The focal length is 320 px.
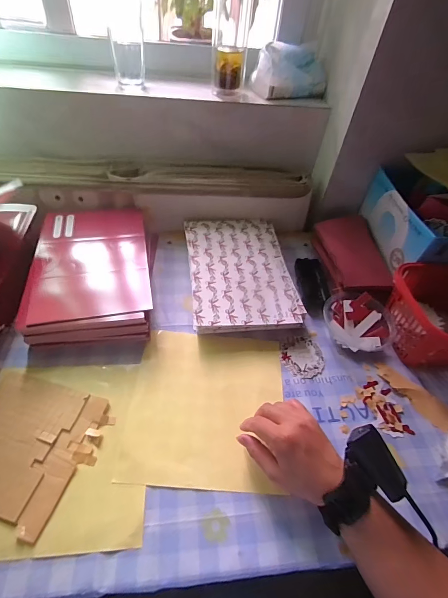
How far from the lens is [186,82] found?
64.0cm

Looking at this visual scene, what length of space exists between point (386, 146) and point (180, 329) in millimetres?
529

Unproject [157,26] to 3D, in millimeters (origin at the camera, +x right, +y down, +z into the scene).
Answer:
(-174, -712, 845)

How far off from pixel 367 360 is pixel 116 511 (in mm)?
419

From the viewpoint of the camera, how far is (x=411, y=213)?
54.1 centimetres

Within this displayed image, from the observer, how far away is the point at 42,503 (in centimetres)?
36.1

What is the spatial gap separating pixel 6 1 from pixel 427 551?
1.100 metres

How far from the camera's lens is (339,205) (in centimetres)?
69.6

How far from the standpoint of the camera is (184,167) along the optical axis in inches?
26.24

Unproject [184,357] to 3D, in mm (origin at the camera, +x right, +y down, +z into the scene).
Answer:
(-61, 90, 498)

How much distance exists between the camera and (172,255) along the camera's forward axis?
0.657 metres

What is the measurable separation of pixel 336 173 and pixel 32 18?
0.705 meters

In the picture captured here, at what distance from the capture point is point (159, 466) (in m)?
0.396

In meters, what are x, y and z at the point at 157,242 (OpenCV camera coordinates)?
(-0.140, -0.118, 0.676)

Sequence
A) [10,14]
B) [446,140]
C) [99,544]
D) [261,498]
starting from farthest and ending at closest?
[10,14] > [446,140] > [261,498] > [99,544]

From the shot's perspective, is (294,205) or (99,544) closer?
(99,544)

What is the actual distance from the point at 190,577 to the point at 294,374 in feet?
0.914

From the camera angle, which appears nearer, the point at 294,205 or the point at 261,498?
the point at 261,498

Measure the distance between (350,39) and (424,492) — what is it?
70.8 cm

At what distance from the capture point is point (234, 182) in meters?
0.666

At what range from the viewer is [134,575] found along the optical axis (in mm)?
330

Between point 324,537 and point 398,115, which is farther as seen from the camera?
point 398,115

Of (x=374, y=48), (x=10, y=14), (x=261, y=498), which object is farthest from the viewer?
(x=10, y=14)
